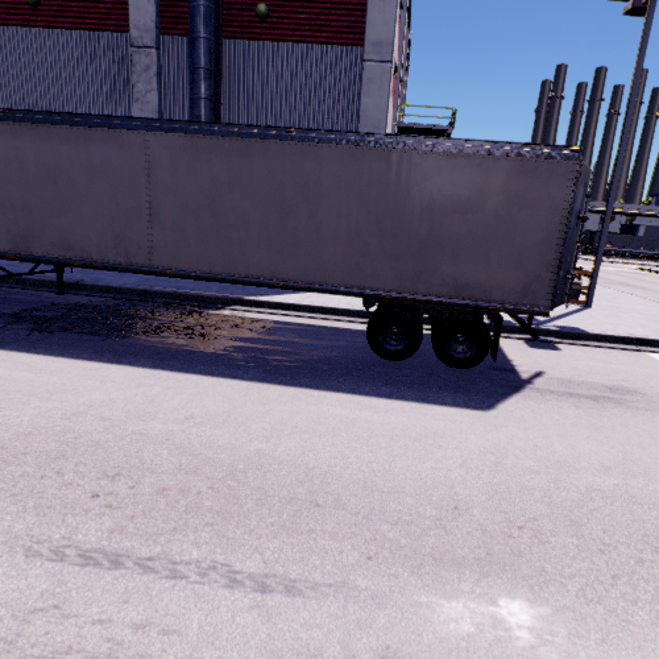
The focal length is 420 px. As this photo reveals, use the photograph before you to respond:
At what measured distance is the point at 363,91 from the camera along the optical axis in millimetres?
13974

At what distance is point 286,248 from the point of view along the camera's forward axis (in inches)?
313

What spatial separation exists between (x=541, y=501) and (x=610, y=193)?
13468 mm

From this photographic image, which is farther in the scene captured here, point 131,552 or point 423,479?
point 423,479

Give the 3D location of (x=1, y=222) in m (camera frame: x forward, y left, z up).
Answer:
(9.06, 6.51, 2.16)

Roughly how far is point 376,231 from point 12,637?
662 centimetres

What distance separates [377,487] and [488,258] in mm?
4775

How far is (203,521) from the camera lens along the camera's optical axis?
143 inches

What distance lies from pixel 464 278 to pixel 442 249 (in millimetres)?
660

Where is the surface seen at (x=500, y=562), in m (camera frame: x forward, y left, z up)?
(3.25, -1.37, -1.84)

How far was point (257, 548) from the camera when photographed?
11.0 ft

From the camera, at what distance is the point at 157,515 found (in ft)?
12.1

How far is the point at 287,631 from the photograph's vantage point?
2.68 metres

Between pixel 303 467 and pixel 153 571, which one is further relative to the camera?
pixel 303 467

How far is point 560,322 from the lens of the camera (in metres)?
11.4

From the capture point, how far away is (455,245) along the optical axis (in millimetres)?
7295

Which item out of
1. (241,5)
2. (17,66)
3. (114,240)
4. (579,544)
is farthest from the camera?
(17,66)

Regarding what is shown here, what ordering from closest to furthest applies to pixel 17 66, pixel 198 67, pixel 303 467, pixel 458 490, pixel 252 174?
pixel 458 490
pixel 303 467
pixel 252 174
pixel 198 67
pixel 17 66

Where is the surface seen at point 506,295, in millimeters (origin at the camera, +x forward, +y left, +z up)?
(7304, -3201, 607)

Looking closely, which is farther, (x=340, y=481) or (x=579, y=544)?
(x=340, y=481)

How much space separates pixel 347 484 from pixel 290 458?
2.44 feet

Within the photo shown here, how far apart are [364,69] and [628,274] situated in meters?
34.2

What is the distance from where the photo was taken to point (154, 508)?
3775mm
